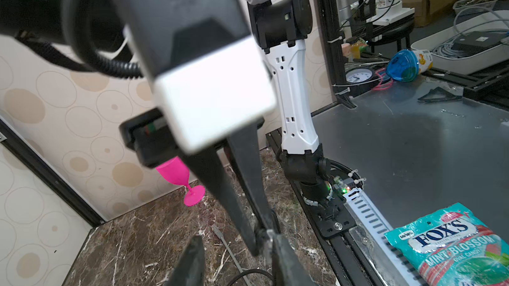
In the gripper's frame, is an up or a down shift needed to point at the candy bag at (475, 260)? Down.
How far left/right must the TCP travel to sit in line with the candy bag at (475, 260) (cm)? 32.8 cm to the right.
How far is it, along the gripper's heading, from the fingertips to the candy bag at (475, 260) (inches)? 4.6 in.
